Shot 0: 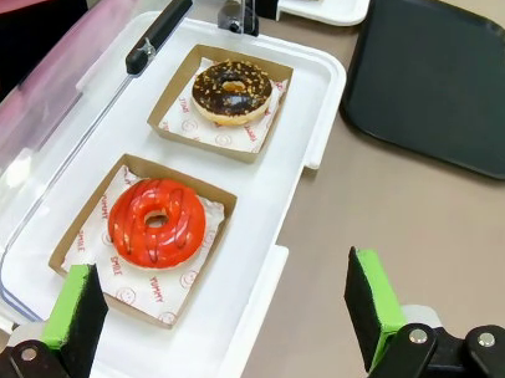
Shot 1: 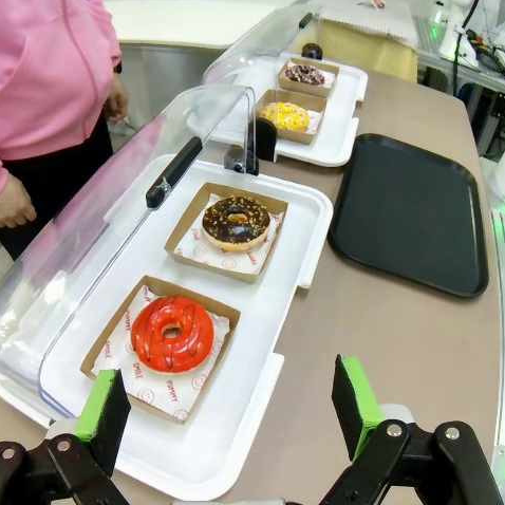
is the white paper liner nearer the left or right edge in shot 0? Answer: left
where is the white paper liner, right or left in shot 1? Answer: left
